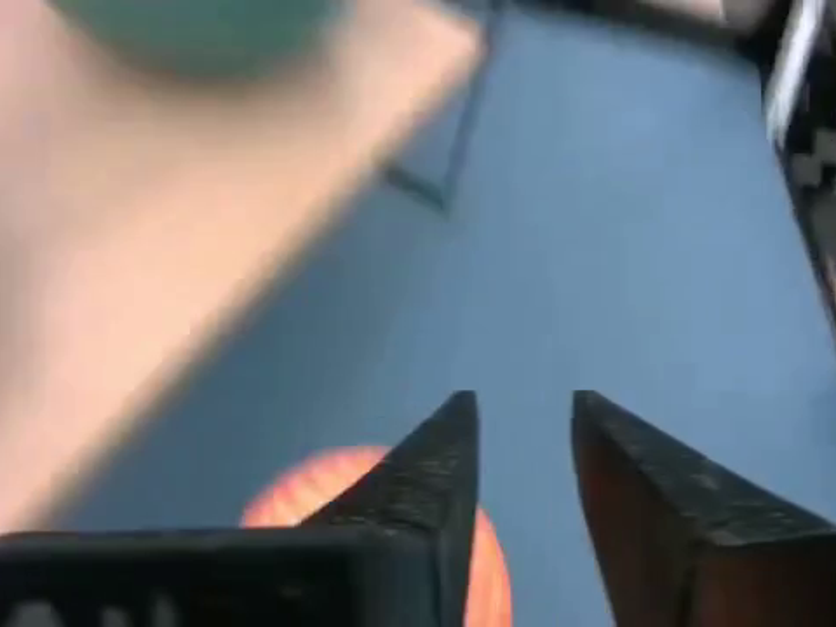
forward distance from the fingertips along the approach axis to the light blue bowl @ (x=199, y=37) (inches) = 5.2
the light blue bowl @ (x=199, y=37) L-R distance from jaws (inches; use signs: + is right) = -4.4
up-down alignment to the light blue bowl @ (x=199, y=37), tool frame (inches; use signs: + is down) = -3.2
